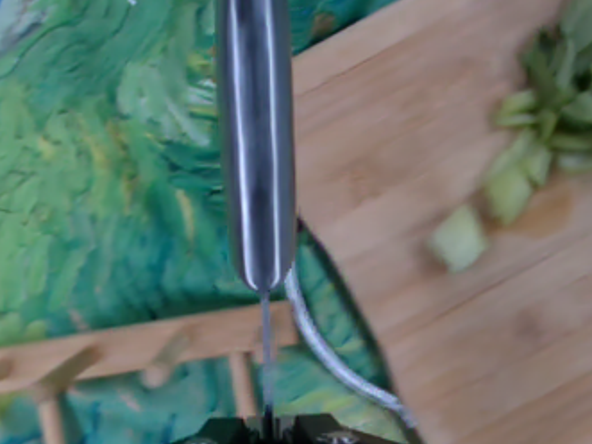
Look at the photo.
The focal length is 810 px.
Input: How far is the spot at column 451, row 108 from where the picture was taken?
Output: about 38.3 centimetres
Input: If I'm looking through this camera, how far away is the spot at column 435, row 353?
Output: about 38.3 centimetres
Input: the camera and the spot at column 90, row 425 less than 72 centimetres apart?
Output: yes
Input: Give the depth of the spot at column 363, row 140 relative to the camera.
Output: about 38.2 centimetres
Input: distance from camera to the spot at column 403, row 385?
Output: about 38.5 centimetres
